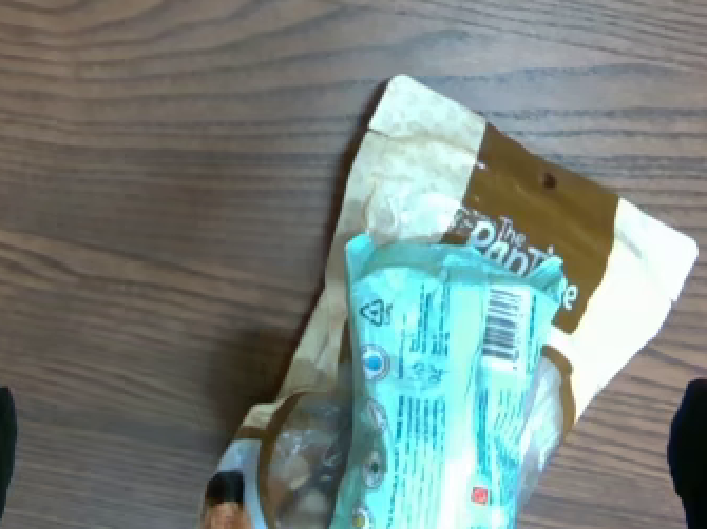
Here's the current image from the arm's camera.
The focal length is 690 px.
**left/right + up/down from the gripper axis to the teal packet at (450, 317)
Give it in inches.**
Right: 2 inches, down: 3 inches.

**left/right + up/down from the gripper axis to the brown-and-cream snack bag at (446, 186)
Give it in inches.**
Right: 2 inches, down: 2 inches.

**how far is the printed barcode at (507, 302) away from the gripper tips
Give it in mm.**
163 millimeters.

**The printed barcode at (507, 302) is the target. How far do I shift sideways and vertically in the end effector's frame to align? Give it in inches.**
Right: 3 inches, down: 3 inches.

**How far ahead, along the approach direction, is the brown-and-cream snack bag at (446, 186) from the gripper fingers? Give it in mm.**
162 millimeters.

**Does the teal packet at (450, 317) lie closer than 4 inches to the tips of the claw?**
No.

